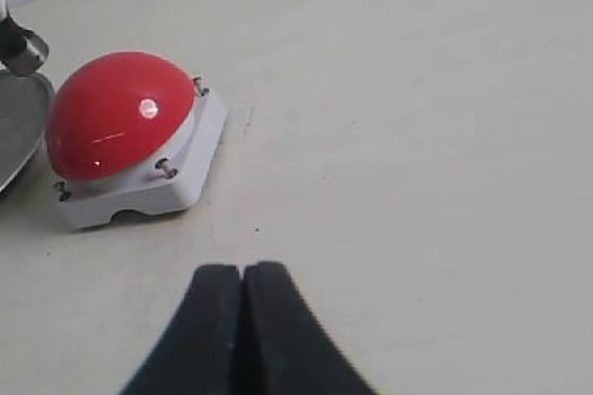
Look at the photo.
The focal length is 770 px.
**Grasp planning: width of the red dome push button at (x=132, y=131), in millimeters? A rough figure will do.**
102

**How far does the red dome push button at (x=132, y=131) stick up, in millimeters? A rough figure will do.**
73

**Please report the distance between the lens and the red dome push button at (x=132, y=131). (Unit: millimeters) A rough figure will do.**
408

